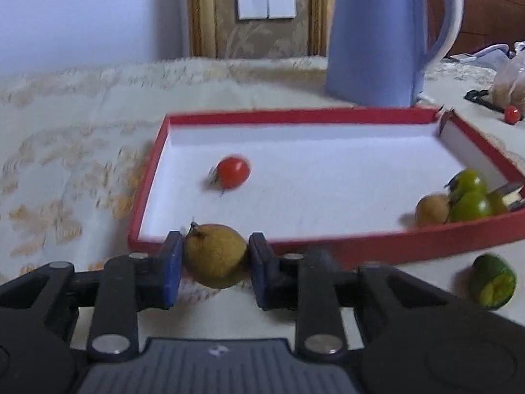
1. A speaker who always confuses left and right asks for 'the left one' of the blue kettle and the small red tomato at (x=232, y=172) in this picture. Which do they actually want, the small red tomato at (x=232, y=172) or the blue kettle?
the blue kettle
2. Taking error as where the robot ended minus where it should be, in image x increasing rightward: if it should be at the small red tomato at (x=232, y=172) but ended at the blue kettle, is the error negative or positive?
positive
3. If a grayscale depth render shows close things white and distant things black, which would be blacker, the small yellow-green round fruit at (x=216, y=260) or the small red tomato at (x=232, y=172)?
the small red tomato
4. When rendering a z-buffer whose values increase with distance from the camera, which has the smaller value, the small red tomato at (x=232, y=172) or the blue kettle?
the small red tomato
